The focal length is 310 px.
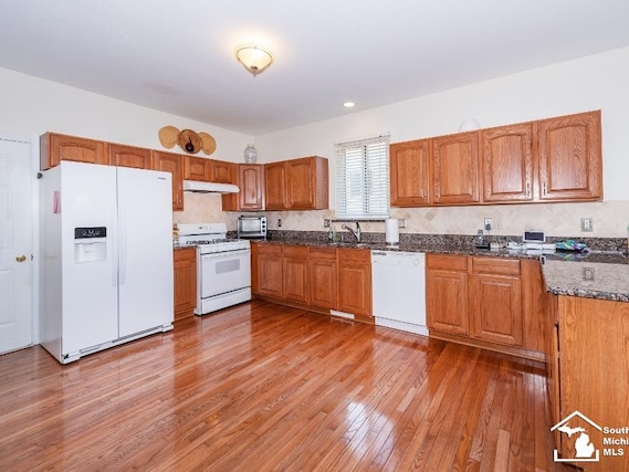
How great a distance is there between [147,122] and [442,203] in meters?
3.78

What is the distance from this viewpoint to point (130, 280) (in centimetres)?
325

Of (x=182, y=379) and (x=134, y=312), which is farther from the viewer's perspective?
(x=134, y=312)

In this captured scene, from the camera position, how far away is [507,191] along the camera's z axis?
2856 mm

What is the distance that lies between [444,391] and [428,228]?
6.46 feet

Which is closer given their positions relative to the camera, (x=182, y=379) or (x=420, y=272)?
(x=182, y=379)

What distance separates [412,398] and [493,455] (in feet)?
1.94

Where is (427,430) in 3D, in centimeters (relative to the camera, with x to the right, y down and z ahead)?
(65, 112, 177)

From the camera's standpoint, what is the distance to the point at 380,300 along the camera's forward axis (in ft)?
11.3

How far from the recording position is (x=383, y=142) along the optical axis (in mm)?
4052

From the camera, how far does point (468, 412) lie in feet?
6.27

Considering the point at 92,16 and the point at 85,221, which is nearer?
the point at 92,16

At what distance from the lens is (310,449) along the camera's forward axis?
1.67 m

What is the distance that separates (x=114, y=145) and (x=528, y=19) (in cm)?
404

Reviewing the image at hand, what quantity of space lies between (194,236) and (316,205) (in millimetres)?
1785

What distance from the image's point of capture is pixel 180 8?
2165 millimetres

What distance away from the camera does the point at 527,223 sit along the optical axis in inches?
120

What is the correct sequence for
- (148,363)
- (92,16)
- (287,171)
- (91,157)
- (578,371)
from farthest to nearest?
(287,171)
(91,157)
(148,363)
(92,16)
(578,371)

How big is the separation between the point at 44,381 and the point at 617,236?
4874mm

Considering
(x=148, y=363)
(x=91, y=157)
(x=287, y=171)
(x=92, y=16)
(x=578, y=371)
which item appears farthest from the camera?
(x=287, y=171)

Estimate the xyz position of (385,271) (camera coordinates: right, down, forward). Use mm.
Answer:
(785, 388, 3401)

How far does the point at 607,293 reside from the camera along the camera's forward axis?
4.08 ft

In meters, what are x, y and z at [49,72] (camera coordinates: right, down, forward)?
(-2.56, -1.59, 3.15)
